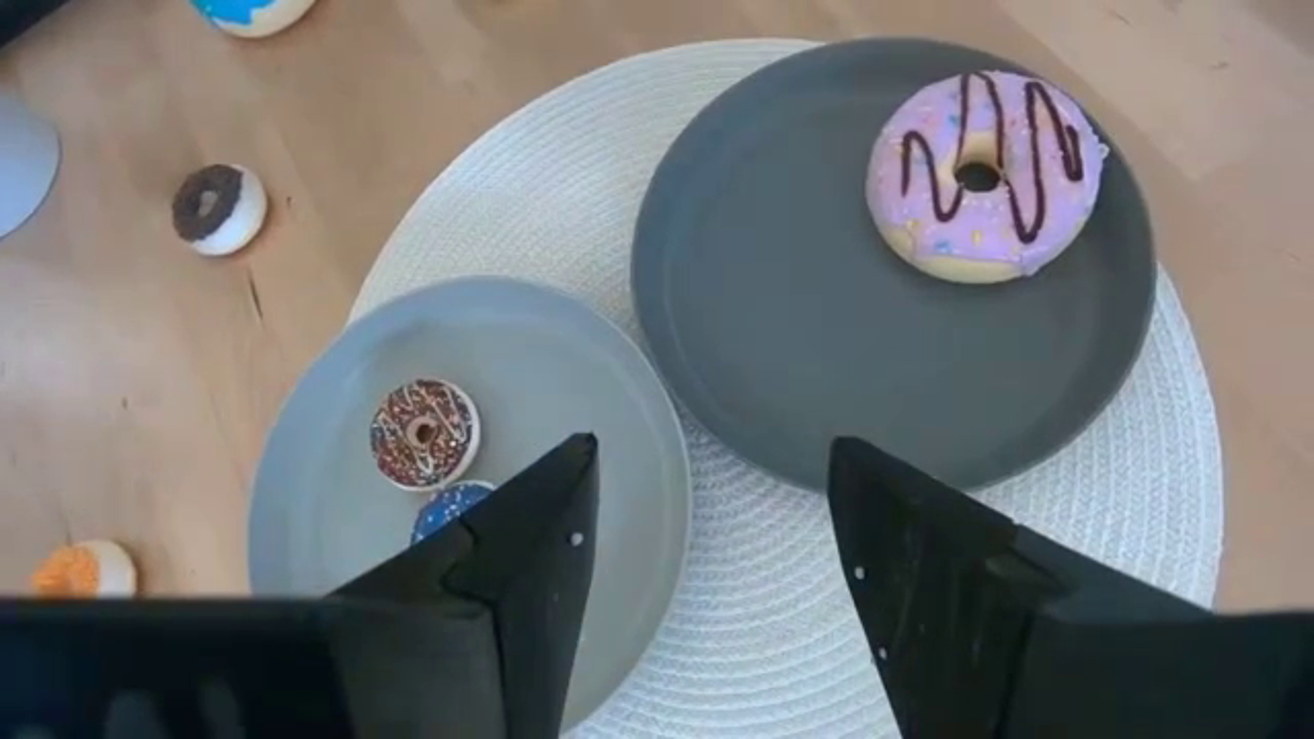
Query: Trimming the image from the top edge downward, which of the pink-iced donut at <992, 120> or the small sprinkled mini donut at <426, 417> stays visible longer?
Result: the small sprinkled mini donut
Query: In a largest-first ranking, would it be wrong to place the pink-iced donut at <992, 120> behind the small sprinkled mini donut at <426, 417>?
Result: yes
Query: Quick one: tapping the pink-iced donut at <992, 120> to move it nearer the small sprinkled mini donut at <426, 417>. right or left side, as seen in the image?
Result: right
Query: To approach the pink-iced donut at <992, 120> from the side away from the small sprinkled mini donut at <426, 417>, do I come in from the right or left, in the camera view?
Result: right
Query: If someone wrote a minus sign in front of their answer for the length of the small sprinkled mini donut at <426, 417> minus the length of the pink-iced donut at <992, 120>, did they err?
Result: no
